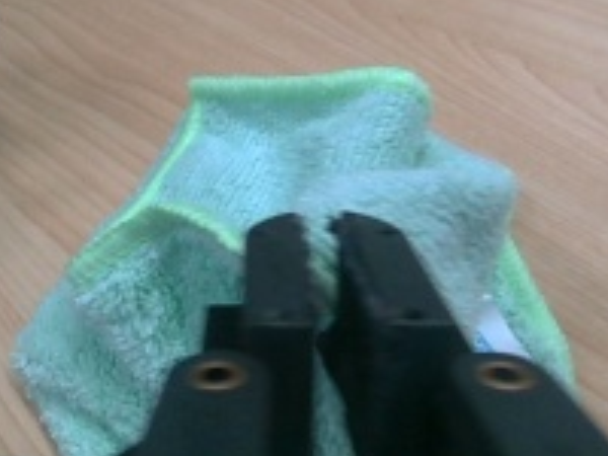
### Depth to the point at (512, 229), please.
8.0in or so.

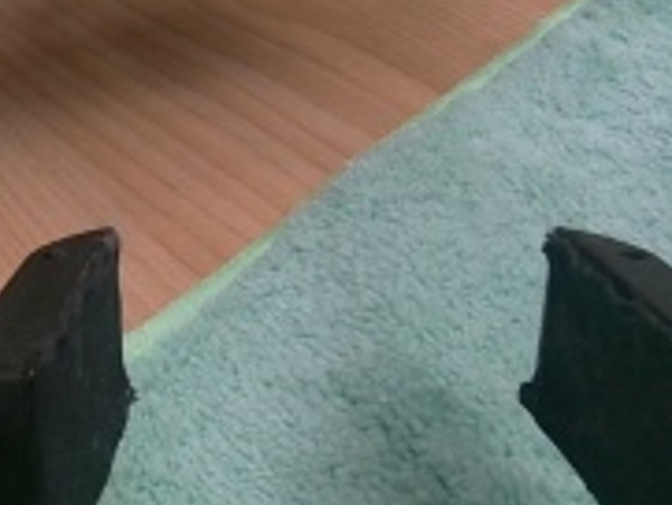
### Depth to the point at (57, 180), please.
7.5in or so.

